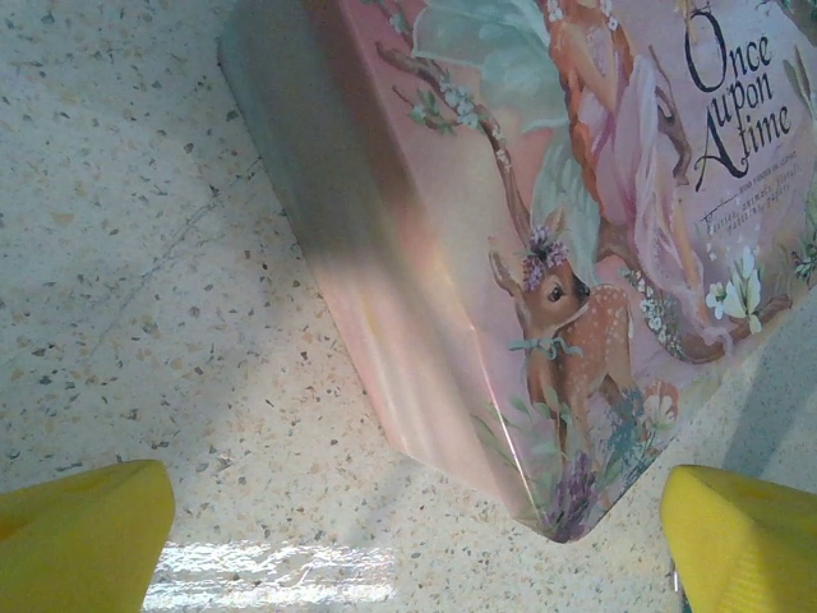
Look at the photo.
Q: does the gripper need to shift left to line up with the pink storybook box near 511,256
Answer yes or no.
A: No.
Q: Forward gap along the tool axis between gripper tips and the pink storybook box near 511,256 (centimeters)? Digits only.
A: 4.6
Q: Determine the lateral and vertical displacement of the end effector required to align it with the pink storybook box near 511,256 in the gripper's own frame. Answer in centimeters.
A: right by 2.3, up by 2.9
